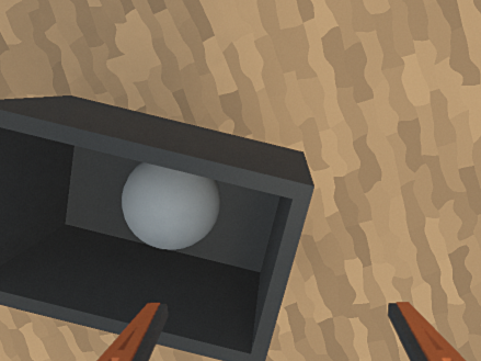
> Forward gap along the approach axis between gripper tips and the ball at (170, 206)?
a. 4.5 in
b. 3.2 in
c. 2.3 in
b
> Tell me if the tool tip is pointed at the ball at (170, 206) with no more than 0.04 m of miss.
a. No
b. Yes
a
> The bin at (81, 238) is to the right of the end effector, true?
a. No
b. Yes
a
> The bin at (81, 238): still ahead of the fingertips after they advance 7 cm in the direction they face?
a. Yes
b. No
a
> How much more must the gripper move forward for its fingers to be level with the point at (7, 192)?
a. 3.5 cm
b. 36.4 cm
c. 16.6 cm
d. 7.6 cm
d
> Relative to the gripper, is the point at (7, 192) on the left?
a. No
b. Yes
b
